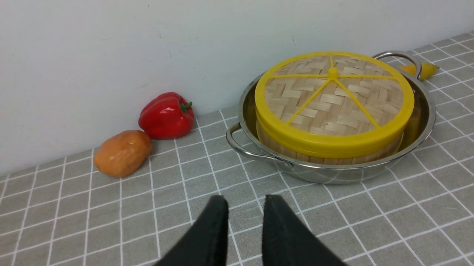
Compared with the right side of the image, does the left side show more or less of the pot located at (x=316, y=173)?
A. more
B. less
B
Moving sideways, through which edge could the lid leave the frame after the shorter trip: left or right?
A. right
B. left
A
